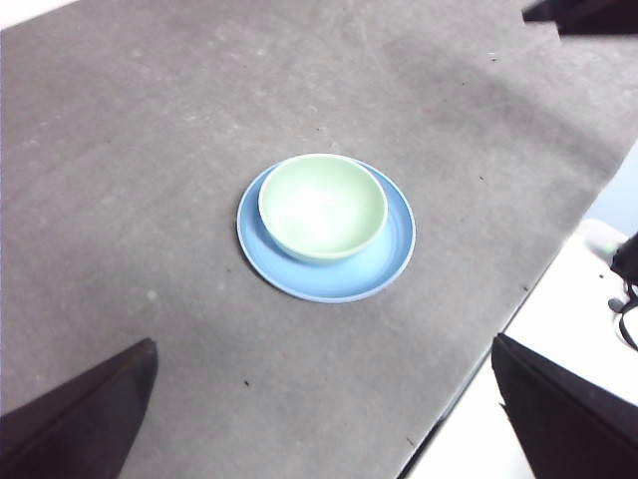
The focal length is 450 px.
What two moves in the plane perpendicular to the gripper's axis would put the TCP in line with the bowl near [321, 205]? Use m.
0.007 m to the left and 0.078 m down.
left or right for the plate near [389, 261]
Right.
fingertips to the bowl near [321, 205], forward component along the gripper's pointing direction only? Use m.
0.412 m.
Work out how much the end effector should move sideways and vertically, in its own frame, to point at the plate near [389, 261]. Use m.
0.069 m to the right and 0.127 m down.
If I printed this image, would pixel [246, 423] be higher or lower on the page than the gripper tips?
Lower.
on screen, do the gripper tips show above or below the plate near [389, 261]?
Below.
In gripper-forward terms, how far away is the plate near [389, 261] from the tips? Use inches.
14.0 in.
